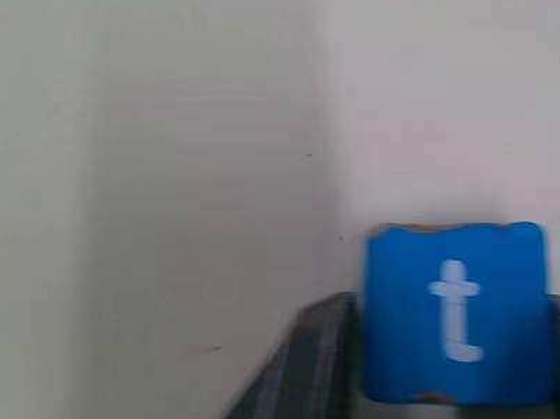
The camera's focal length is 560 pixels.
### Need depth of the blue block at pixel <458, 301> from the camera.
0.094 meters.

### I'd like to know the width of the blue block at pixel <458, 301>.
0.031 meters.

